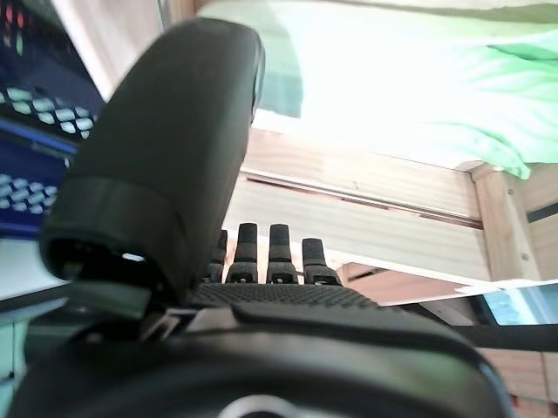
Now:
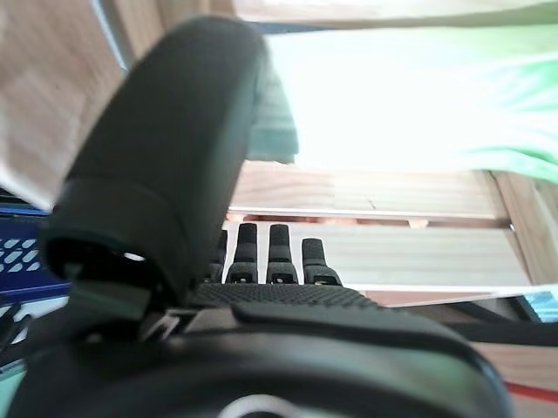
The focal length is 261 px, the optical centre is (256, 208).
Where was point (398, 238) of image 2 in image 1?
[374, 214]
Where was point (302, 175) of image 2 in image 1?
[299, 148]
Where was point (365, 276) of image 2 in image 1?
[339, 241]
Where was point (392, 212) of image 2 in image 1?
[373, 193]
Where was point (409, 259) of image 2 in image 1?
[380, 233]
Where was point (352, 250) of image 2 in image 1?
[331, 218]
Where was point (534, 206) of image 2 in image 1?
[501, 206]
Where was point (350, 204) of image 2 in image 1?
[336, 179]
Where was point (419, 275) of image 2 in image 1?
[387, 248]
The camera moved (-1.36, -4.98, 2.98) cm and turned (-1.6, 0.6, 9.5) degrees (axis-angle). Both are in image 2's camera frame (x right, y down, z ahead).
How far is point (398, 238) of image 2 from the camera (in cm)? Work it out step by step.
Match in image 1: (374, 214)
Lens distortion: small
Without the rotation = (374, 214) rotated by (1.6, -0.6, -9.5) degrees = (370, 187)
Disparity in y = 187 − 238 = -51 px
Pixels from centre = 187 − 208 = -21 px
Depth = (focal length × move down − pixels from centre × move ahead) ÷ disparity = (261 × (-4.98) − (-21) × 2.98) ÷ (-51) = (-1299.78 − (-62.58)) ÷ (-51) = -1237.2 ÷ (-51) = 24.3 cm
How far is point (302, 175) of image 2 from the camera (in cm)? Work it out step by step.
Match in image 1: (299, 148)
Lens distortion: small
Without the rotation = (299, 148) rotated by (1.6, -0.6, -9.5) degrees = (285, 134)
Disparity in y = 134 − 175 = -41 px
Pixels from centre = 134 − 208 = -74 px
Depth = (focal length × move down − pixels from centre × move ahead) ÷ disparity = (261 × (-4.98) − (-74) × 2.98) ÷ (-41) = (-1299.78 − (-220.52)) ÷ (-41) = -1079.26 ÷ (-41) = 26.3 cm
